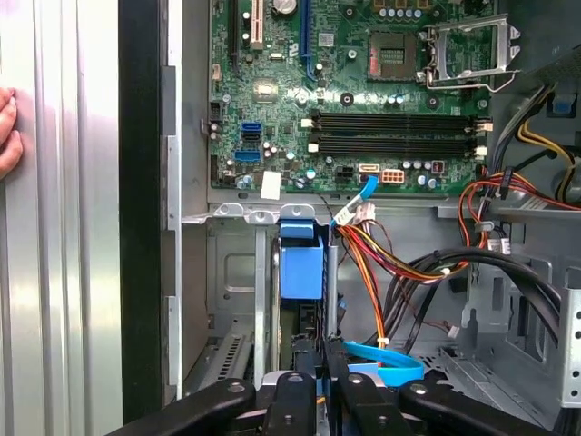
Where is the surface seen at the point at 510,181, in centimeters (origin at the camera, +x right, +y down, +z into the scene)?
(17.4, -3.3, 28.1)

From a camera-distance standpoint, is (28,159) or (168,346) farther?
(28,159)

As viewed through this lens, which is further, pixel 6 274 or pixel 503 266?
pixel 6 274

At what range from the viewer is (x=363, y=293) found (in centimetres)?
34.0

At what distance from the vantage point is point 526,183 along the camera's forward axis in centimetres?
28.2

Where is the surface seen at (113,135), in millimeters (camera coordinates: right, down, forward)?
(-167, -82, 338)

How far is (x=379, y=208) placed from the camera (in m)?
0.331

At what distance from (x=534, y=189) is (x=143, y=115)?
0.283m

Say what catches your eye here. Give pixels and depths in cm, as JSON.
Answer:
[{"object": "motherboard", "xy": [363, 91], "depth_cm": 31.4}, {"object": "disk", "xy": [299, 272], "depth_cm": 18.3}]

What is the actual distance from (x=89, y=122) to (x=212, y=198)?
0.141 meters

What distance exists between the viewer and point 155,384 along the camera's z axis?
17.0 cm

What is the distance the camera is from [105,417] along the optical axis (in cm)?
35.2

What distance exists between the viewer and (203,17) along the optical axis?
0.296 metres

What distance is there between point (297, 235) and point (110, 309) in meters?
0.256

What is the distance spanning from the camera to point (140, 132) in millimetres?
162

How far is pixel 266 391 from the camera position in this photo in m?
0.112

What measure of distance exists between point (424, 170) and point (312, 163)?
0.324 feet

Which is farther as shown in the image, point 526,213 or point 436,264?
point 436,264
